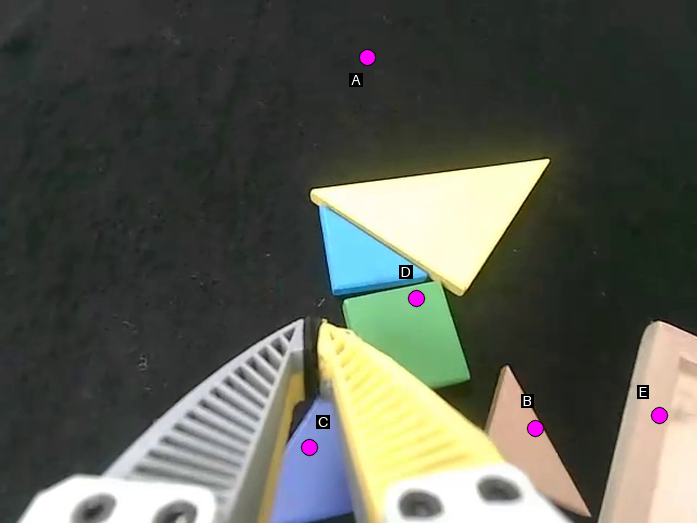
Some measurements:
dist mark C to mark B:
7.1 centimeters
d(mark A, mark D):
12.0 centimeters
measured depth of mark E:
16.5 centimeters
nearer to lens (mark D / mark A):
mark D
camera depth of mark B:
15.7 centimeters
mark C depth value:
15.0 centimeters
